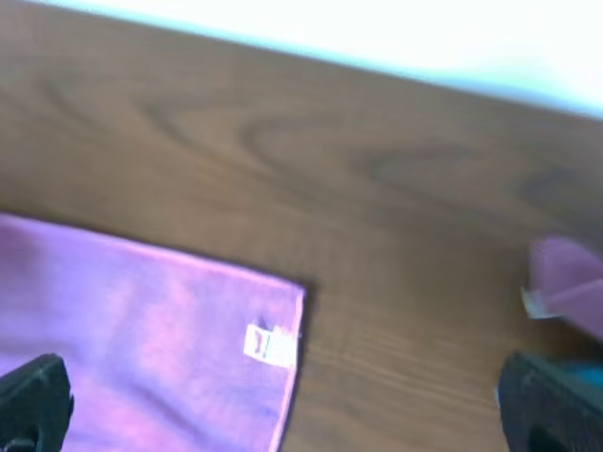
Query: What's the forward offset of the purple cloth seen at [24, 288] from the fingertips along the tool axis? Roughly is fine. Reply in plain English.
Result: The along-axis distance from the fingertips to the purple cloth seen at [24, 288] works out to 23 cm.
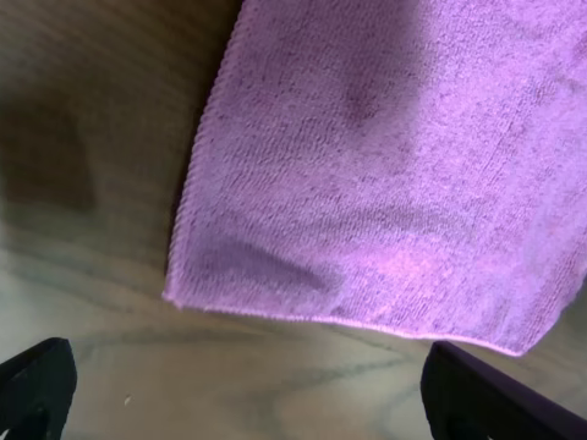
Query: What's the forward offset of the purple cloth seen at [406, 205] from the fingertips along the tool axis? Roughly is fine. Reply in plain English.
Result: The along-axis distance from the fingertips to the purple cloth seen at [406, 205] works out to 9 cm.
